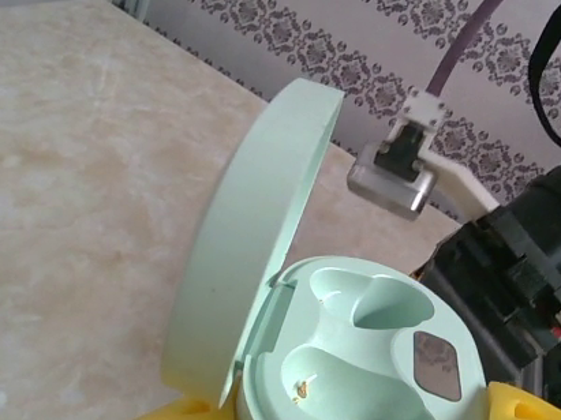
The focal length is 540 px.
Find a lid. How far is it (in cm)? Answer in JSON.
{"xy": [249, 225], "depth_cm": 7.1}
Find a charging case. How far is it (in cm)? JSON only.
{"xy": [361, 402], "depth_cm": 8.2}
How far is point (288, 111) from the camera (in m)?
0.081
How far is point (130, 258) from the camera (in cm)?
43.3
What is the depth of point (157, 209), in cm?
49.1
